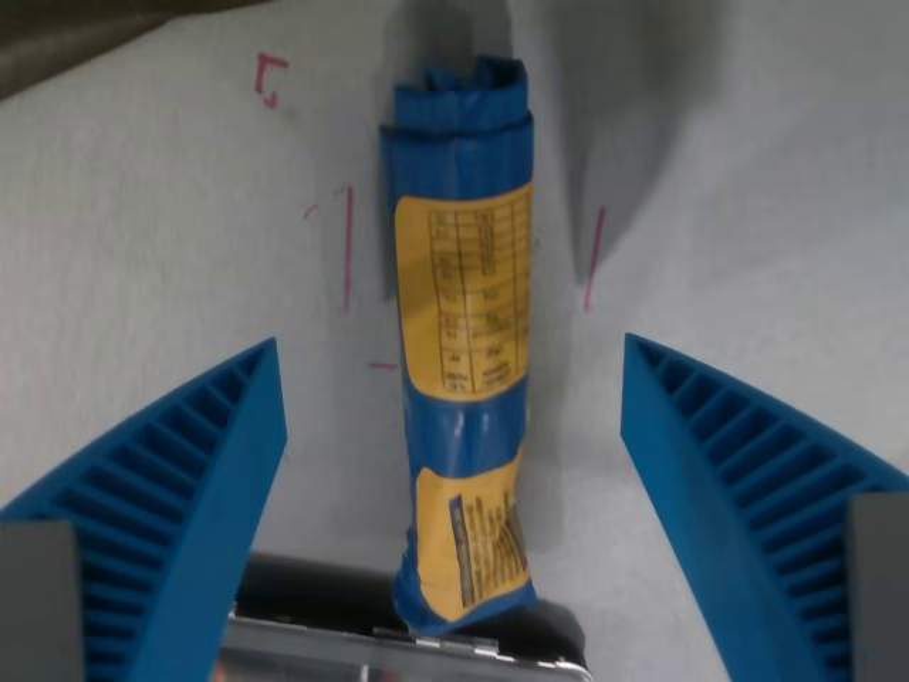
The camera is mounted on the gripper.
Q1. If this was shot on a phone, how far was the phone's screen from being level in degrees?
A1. 24

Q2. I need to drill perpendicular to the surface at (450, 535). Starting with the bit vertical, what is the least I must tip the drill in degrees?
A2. 13

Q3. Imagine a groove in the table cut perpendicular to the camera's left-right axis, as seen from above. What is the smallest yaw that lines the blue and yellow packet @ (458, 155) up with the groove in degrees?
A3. 1

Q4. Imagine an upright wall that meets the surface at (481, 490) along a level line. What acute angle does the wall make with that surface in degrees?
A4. 77

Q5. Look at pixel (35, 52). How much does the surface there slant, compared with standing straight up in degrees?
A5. 57

